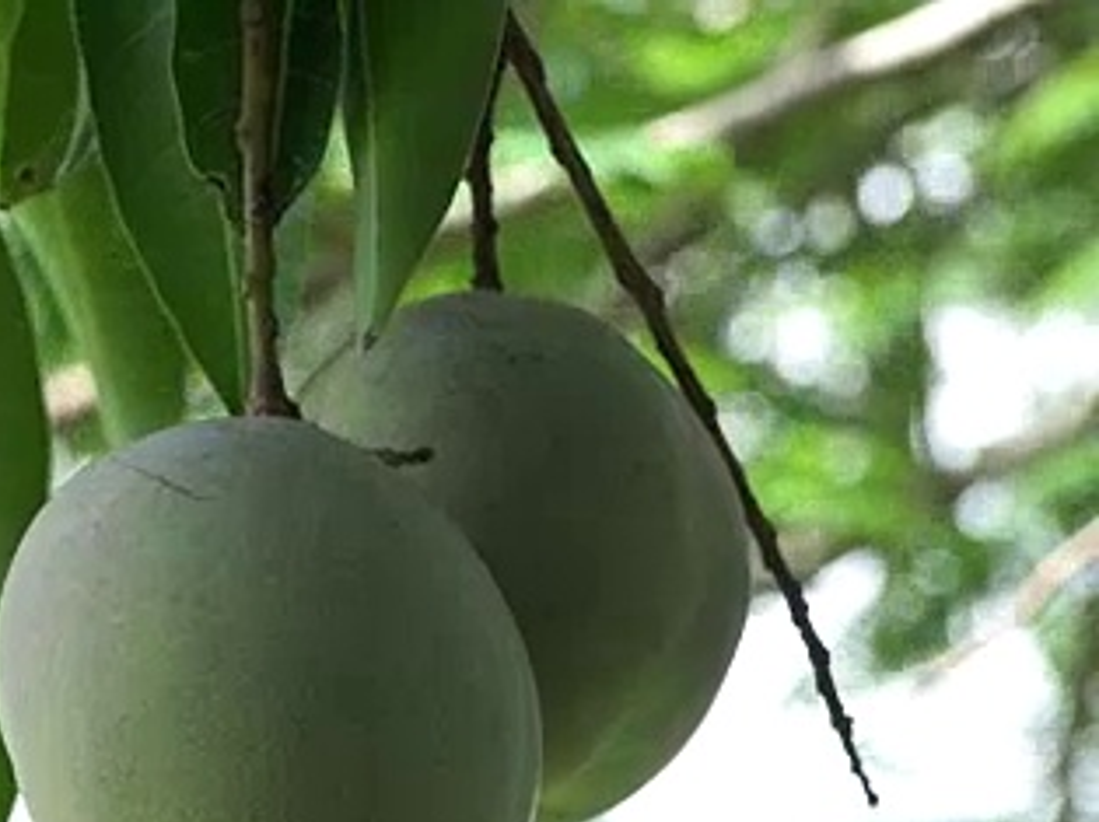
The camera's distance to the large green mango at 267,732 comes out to 35.3 in.
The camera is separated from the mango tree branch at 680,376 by 40.2 in.
